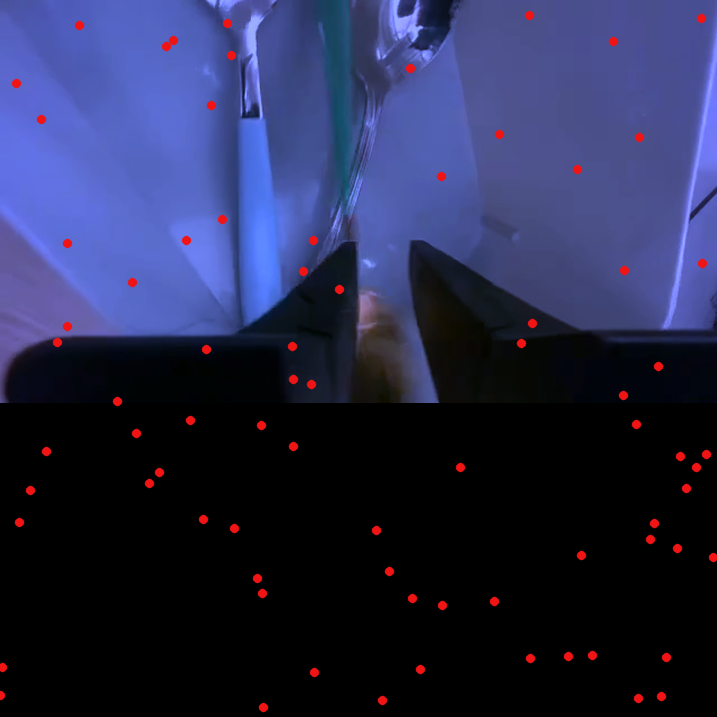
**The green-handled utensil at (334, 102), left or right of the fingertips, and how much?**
I'd say 1.9 cm to the left.

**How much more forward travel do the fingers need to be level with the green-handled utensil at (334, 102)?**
4.0 cm more.

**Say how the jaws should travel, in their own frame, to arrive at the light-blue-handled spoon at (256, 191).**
4.5 cm to the left, 1.5 cm up and 2.1 cm forward, gripper frame.

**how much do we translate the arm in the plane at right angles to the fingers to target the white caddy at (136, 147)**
Translate 7.7 cm to the left and 3.2 cm up.

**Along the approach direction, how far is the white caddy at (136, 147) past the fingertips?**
That'd be 1.2 cm.

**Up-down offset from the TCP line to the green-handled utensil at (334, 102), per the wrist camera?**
Offset is 4.3 cm up.

